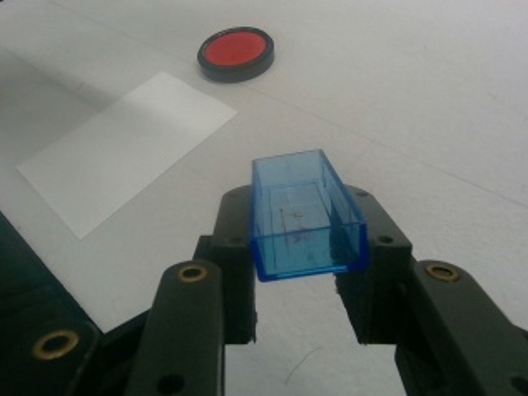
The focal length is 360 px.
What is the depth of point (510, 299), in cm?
17.5
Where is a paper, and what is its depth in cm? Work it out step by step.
Pixel: (91, 171)
Opposite edges: (49, 203), (192, 88)
Span in pixels = √((192 - 49)² + (203 - 88)²) = 184 px
Real span ≈ 14.6 cm
Depth = focal length × real span / span in pixels = 360 × 14.6 / 184 = 28.6 cm
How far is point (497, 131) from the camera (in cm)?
24.0
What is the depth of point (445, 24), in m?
0.323
